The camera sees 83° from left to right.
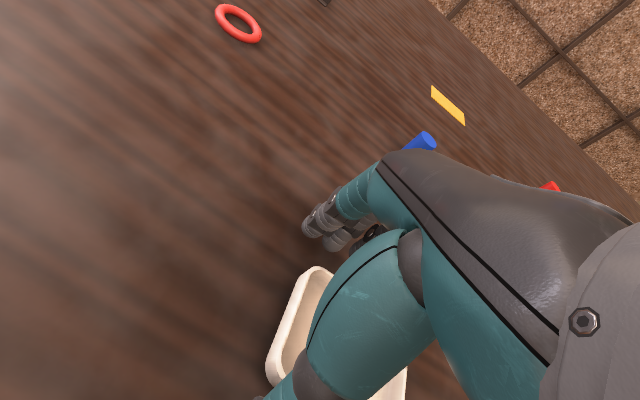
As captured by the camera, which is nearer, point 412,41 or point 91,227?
point 91,227

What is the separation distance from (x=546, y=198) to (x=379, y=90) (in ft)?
1.262

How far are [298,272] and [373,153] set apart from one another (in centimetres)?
16.7

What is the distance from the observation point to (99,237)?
16.3 centimetres

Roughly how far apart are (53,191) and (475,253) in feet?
0.576

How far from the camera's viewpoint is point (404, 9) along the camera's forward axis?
2.347 ft

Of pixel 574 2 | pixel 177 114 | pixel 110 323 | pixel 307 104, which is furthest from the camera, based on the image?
pixel 574 2

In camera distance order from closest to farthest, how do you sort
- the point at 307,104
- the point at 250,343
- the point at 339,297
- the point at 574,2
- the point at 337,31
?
the point at 339,297
the point at 250,343
the point at 307,104
the point at 337,31
the point at 574,2

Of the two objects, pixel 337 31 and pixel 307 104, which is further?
pixel 337 31

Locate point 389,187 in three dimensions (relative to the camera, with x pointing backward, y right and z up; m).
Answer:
(-0.116, 0.022, 0.004)

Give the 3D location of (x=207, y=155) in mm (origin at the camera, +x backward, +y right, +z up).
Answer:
(-225, -69, 27)

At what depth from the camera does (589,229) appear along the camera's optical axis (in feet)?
0.204

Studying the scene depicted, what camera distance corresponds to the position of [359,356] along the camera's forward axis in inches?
3.57

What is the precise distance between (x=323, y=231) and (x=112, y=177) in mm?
111

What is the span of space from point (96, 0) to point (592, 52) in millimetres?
2080

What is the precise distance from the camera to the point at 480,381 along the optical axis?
0.064 m

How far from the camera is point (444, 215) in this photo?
0.268 ft

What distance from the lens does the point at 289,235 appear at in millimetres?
229

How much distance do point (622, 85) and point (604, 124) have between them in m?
0.207

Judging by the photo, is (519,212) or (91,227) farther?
(91,227)

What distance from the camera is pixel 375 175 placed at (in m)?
0.131

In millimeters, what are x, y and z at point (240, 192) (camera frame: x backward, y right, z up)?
(-225, -49, 5)

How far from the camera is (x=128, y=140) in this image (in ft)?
0.652
